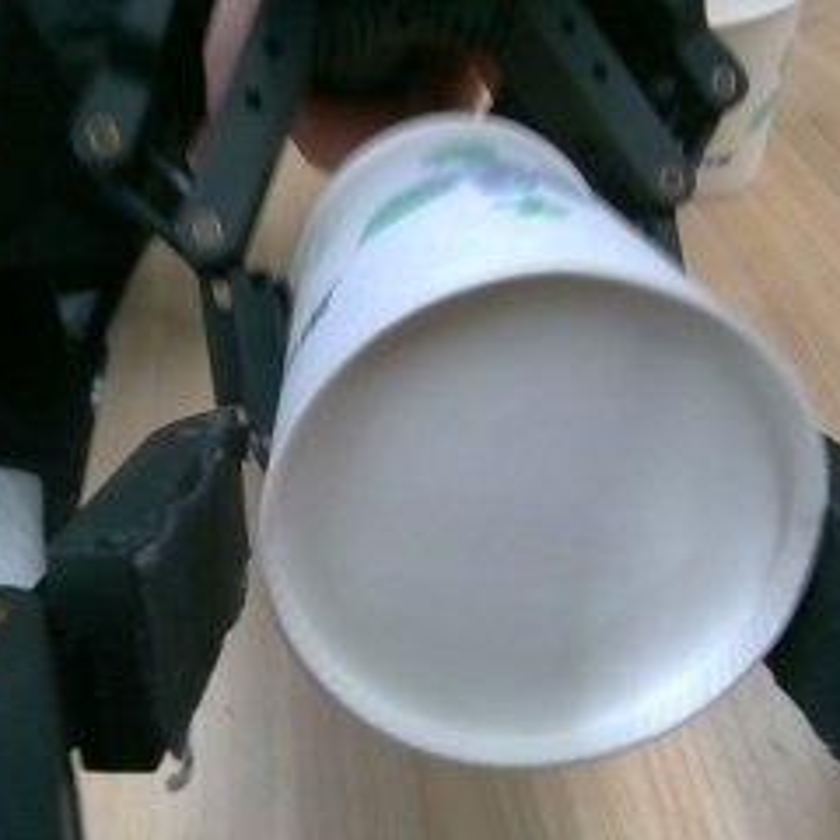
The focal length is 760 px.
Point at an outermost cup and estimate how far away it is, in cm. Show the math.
Location: (547, 484)
Endpoints: (312, 670), (679, 275)
Size in pixels = √((679 − 312)² + (670 − 275)²) = 539 px
True size ≈ 5.0 cm
Distance = focal length × true size ÷ size in pixels = 760 × 5.0 ÷ 539 = 7.1 cm
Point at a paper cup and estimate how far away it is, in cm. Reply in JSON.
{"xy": [757, 33], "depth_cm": 27.3}
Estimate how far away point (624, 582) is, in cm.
7.6
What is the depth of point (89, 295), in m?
0.41
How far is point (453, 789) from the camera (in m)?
0.20
